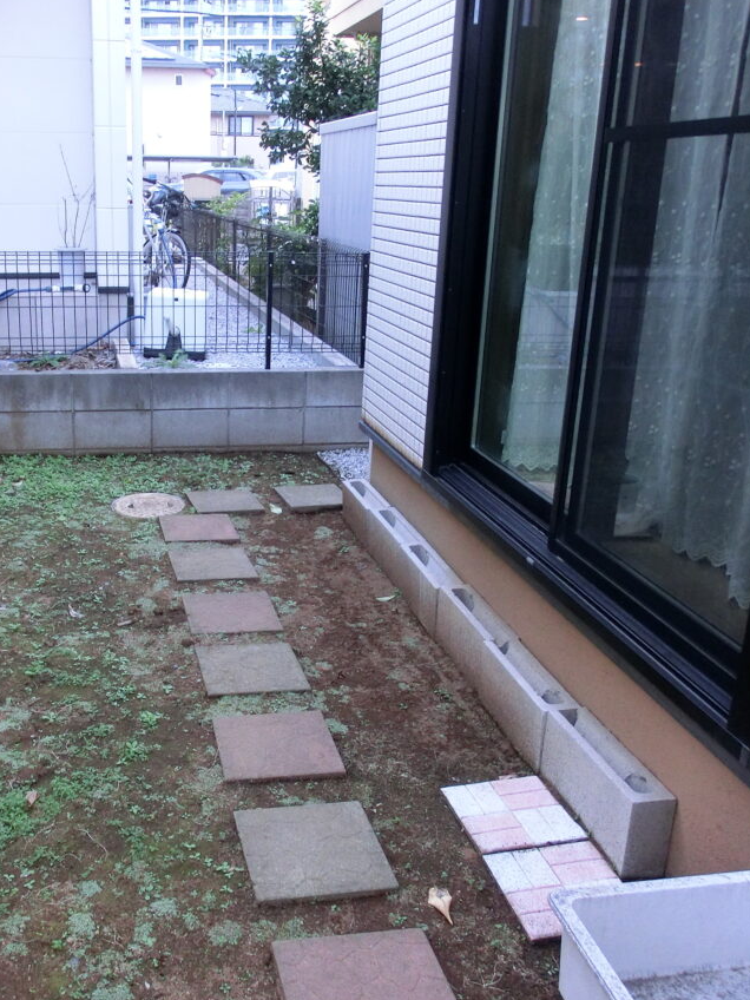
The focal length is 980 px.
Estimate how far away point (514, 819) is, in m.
2.320
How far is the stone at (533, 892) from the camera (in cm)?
208.5
